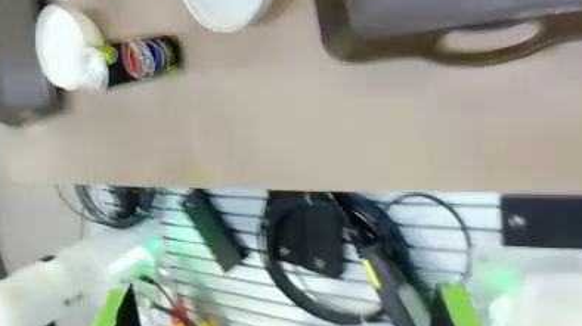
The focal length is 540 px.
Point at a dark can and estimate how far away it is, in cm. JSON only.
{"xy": [115, 64], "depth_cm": 53.6}
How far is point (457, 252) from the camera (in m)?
0.621
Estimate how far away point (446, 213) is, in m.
0.615
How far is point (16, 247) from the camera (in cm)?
367.8
